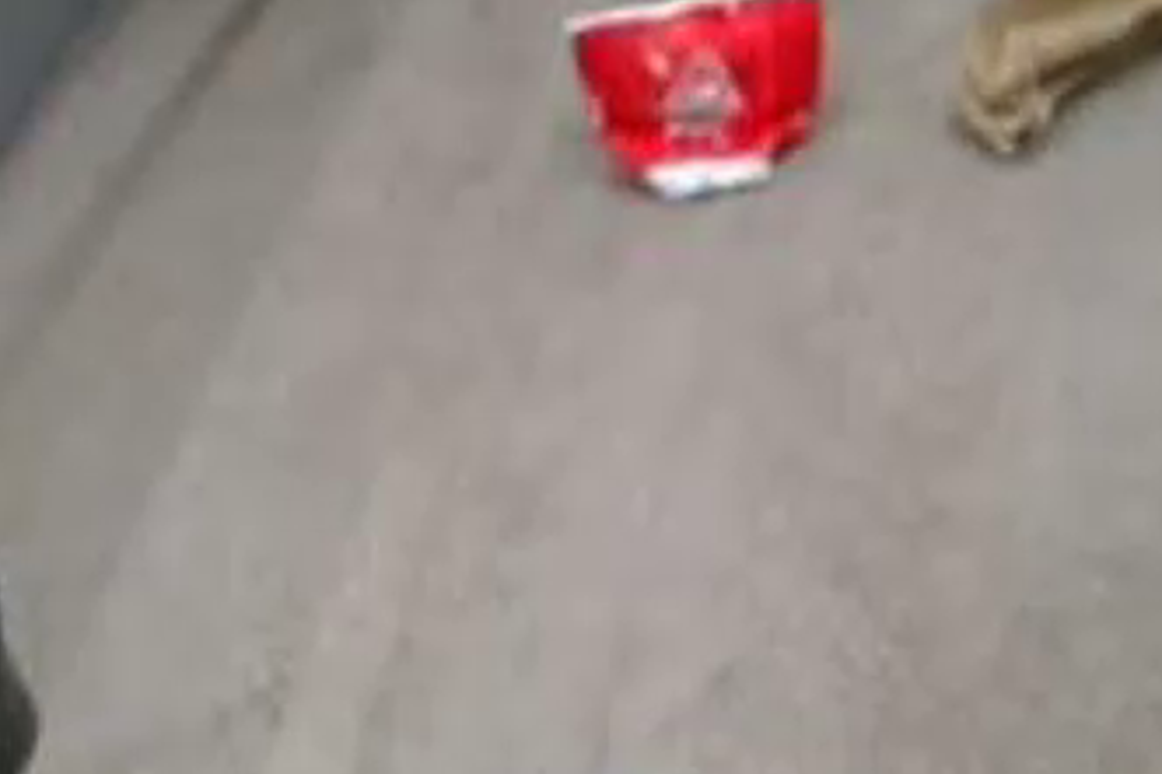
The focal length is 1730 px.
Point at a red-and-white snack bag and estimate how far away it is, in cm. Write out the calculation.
Position in the image: (698, 85)
Opposite edges: (592, 115), (825, 68)
Size in the image = √((825 - 592)² + (115 - 68)²) = 238 px
True size ≈ 15.1 cm
Distance from the camera = focal length × true size / size in the image = 1730 × 15.1 / 238 = 109.8 cm
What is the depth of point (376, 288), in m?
1.120
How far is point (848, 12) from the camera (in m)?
1.263
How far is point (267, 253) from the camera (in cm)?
120.0
